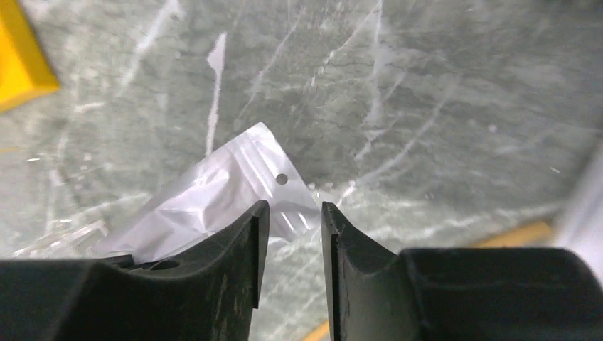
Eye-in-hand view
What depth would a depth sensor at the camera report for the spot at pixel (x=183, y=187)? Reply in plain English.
Approximately 6.2 inches.

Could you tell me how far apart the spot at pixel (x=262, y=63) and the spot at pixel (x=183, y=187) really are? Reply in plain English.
Roughly 3.1 inches.

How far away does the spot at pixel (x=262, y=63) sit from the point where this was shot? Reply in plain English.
6.6 inches from the camera.

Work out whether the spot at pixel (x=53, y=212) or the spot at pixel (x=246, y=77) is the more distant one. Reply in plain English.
The spot at pixel (x=53, y=212) is more distant.

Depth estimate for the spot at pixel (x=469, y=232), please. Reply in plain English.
About 6.5 inches from the camera.

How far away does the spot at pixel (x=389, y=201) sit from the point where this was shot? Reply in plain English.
Maybe 6.8 inches.

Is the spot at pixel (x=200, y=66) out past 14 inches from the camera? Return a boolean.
false

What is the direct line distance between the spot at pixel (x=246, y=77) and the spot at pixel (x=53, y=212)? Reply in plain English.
Close to 8.6 inches.

